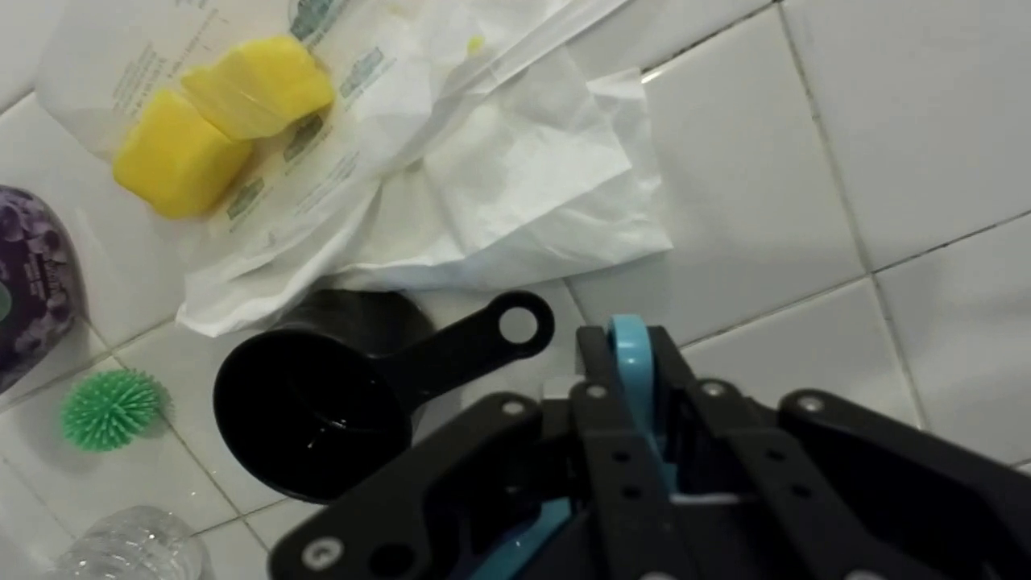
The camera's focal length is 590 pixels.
Suppose the robot picks up the handle near x=467, y=351, then the green spiky ball near x=113, y=403. Which way does its hand move between the picks, right or left? Format: JSON
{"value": "left"}

If I put my fingers on the right side of the handle near x=467, y=351, from the camera's view, are they between the handle near x=467, y=351 and the purple plastic bottle near x=37, y=264? Format: JSON
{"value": "no"}

Reading the picture downward from its upper edge, which comes last, the purple plastic bottle near x=37, y=264 or the green spiky ball near x=113, y=403? Format: JSON
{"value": "the green spiky ball"}

If you counted objects on each side of the photo's vertical midline, which side's count, right or left, would leave out the green spiky ball near x=113, y=403? Format: JSON
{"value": "right"}

